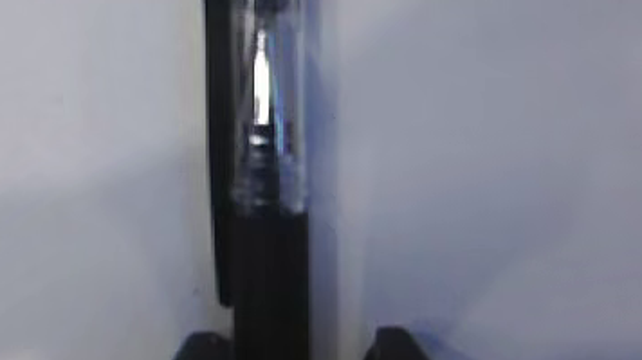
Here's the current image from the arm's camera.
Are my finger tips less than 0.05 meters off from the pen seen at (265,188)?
yes
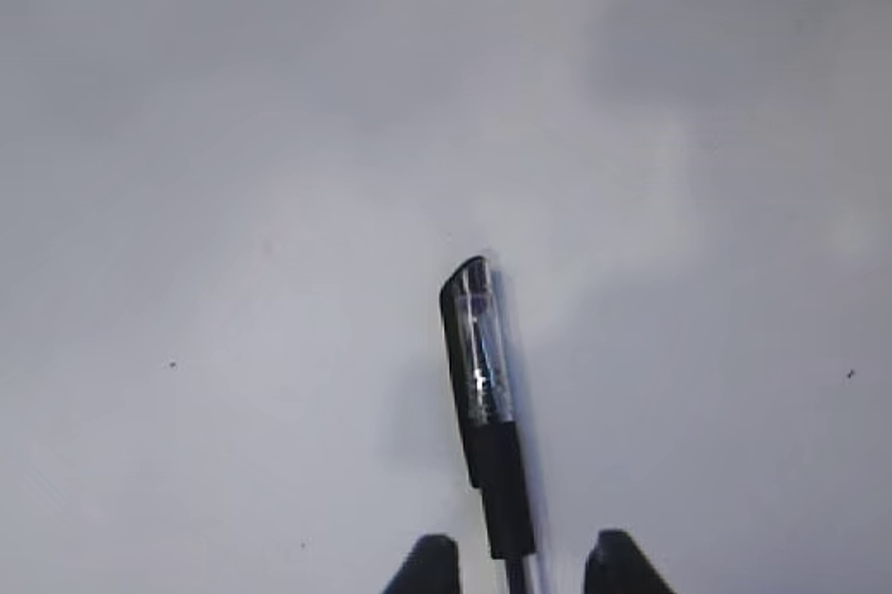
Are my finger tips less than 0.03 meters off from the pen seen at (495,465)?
no
